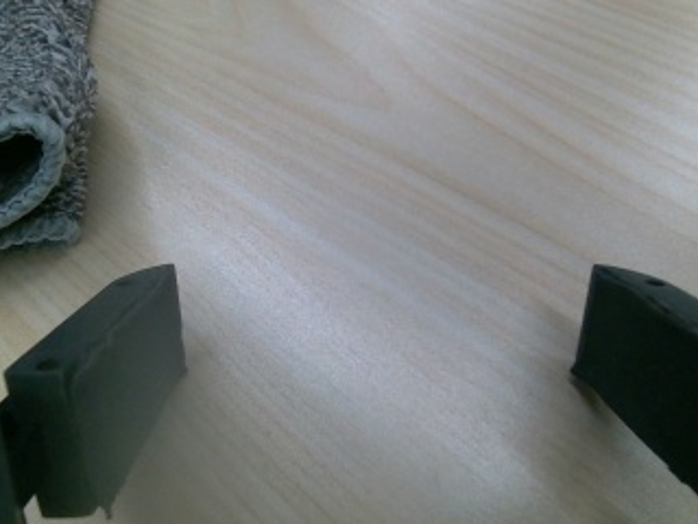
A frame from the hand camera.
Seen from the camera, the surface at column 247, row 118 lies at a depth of 13.4 cm.
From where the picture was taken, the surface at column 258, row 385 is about 10.0 cm away.
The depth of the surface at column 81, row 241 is 11.6 cm.
